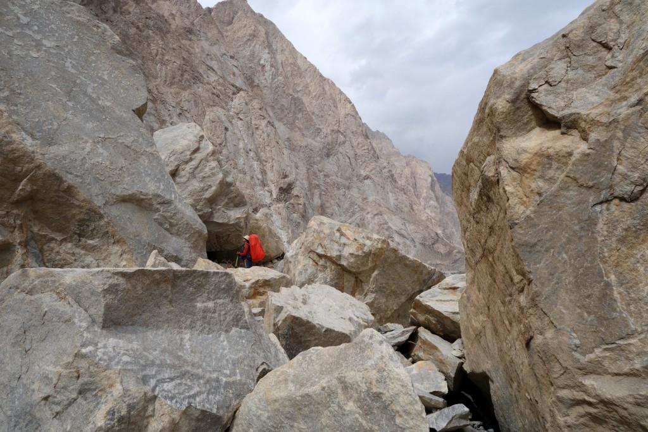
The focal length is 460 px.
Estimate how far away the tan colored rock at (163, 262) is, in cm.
412.5
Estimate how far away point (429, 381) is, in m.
3.89
